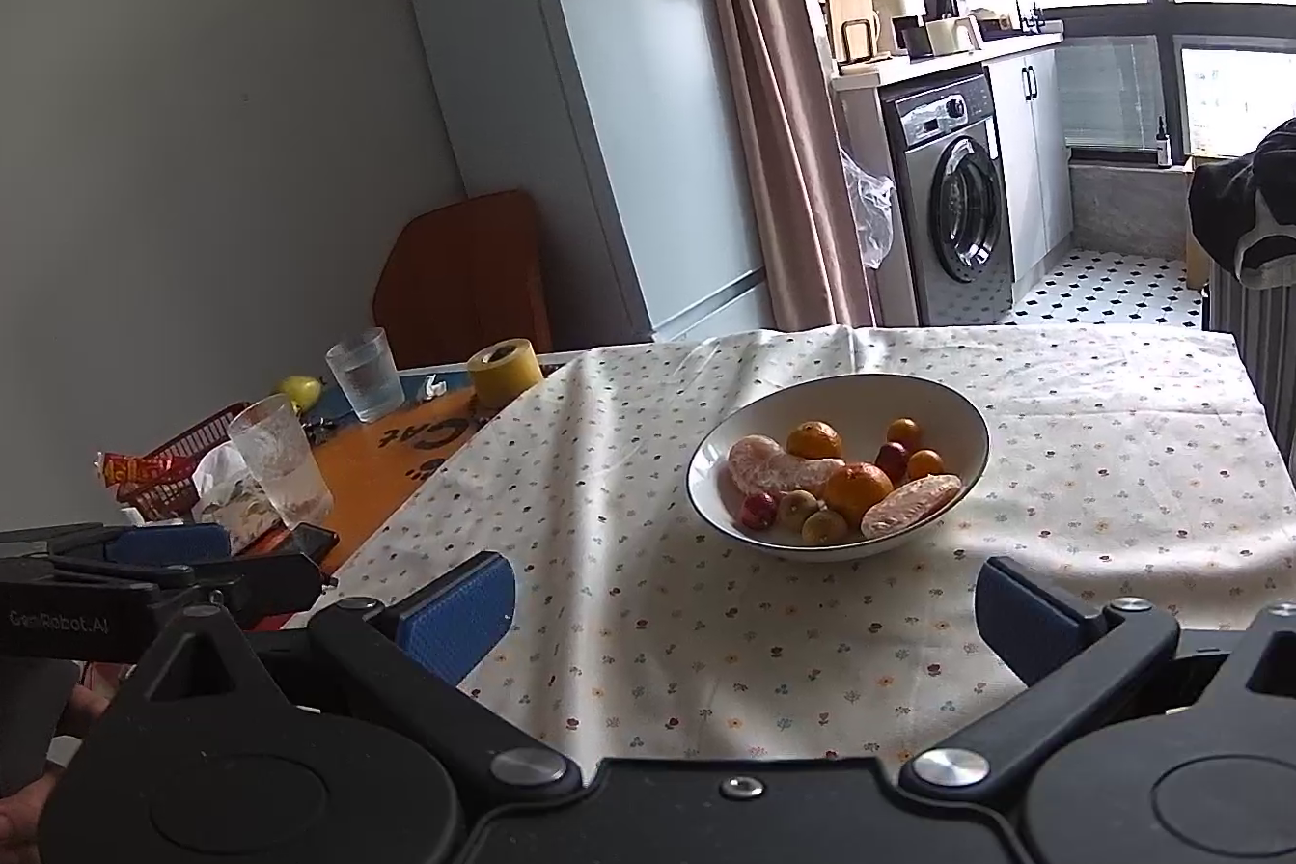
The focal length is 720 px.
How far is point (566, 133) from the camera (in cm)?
121.8
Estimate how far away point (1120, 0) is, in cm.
227.6
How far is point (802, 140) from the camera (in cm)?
145.1
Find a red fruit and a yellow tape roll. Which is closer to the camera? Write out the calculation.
Red fruit: at (760, 510), depth: about 47.1 cm
Yellow tape roll: at (504, 371), depth: about 77.4 cm
Comparison: 47.1 < 77.4
Answer: red fruit
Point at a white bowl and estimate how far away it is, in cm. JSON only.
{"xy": [857, 405], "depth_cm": 56.1}
